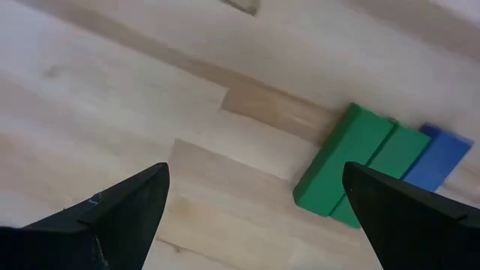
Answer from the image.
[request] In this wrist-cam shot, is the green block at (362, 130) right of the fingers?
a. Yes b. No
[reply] a
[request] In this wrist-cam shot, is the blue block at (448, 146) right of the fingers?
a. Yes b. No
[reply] a
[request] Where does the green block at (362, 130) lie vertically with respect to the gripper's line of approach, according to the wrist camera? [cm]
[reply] Up by 0.7cm
